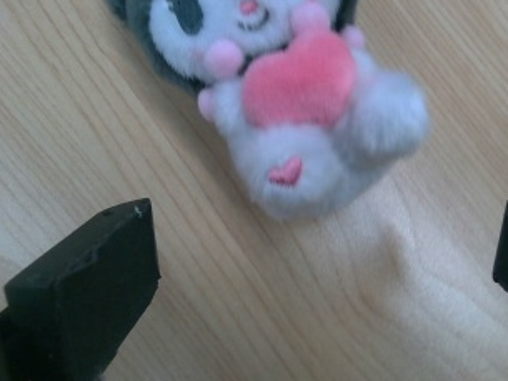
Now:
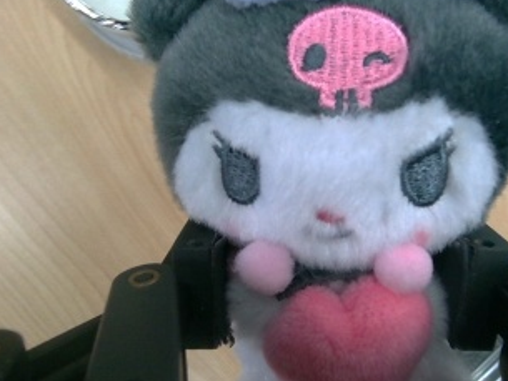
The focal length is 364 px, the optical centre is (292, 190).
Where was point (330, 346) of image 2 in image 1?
moved
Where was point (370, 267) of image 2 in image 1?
moved
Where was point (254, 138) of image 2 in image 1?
out of view
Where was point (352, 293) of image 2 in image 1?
moved
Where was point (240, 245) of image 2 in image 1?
moved
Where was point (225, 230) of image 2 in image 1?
moved
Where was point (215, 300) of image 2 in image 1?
moved
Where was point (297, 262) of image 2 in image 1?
moved
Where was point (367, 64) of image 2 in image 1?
out of view
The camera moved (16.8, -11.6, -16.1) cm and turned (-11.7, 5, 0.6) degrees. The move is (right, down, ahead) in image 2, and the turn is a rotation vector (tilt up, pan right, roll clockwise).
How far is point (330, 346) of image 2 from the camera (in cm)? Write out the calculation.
Same point in image 1: it moved, so can't triangulate
Depth ≈ 6.4 cm
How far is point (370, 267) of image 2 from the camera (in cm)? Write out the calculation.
Same point in image 1: it moved, so can't triangulate
Depth ≈ 7.1 cm
